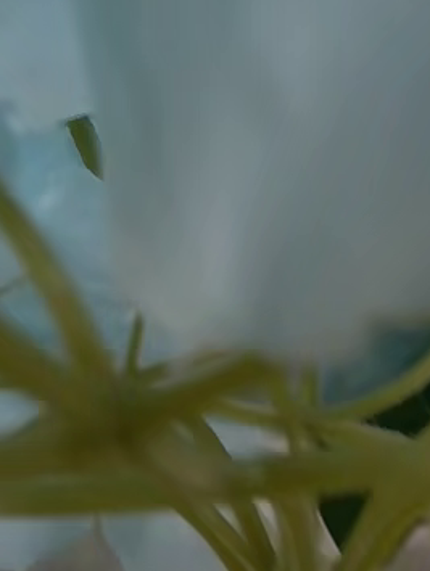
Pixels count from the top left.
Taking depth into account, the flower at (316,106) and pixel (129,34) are 3.6 cm apart.
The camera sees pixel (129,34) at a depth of 11.5 cm.
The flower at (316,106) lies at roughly 11.3 cm from the camera.
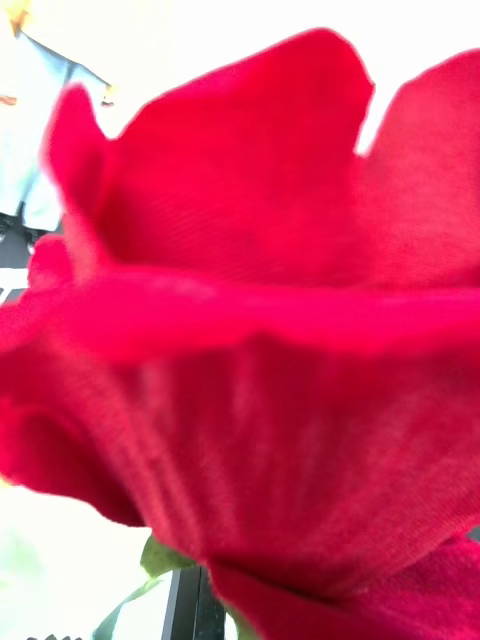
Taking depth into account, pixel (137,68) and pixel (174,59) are 29.4 cm apart.
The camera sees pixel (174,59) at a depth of 167.4 cm.
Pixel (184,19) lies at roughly 158.3 cm from the camera.
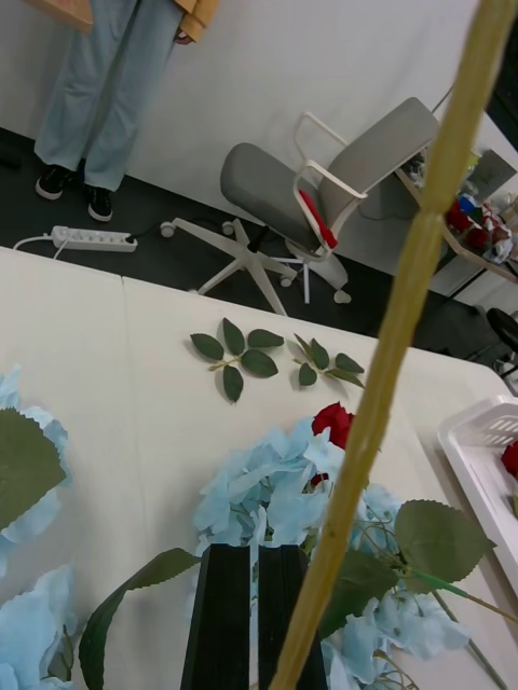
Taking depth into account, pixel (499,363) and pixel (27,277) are 343.3 cm apart.
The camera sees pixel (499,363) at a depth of 316.4 cm.
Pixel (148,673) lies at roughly 27.9 cm from the camera.
